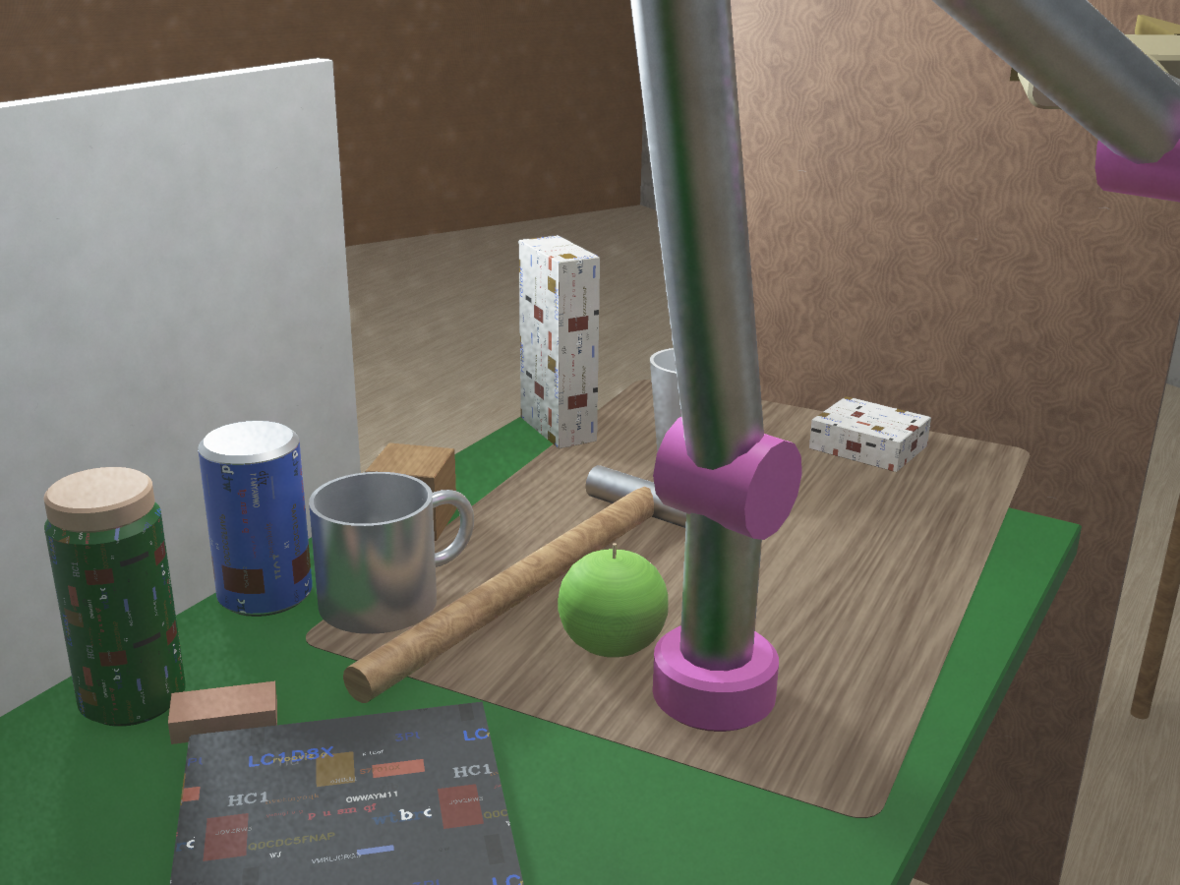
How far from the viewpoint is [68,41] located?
382.4 cm

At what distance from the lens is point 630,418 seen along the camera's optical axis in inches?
46.76

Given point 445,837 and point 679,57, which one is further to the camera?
point 445,837

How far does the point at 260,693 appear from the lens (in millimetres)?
748

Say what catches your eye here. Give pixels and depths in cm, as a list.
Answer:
- can (256, 517): 82.2 cm
- box (869, 434): 108.6 cm

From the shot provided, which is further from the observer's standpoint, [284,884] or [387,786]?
[387,786]

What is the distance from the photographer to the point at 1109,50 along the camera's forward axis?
0.609 meters

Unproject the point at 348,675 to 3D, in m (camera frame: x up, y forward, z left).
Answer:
(-0.143, 0.762, 0.148)

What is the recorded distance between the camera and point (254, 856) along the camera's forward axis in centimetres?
62.5

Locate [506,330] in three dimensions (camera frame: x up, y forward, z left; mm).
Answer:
(333, 3707, 248)

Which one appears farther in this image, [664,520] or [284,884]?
[664,520]

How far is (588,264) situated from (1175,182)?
1.686 ft

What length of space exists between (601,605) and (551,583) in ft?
0.417

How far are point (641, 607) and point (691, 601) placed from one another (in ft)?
0.189

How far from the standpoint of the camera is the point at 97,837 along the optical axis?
0.655 metres

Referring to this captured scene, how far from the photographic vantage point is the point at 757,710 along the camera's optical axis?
2.433ft

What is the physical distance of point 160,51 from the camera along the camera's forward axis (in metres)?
3.981

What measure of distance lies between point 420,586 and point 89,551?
22.7cm
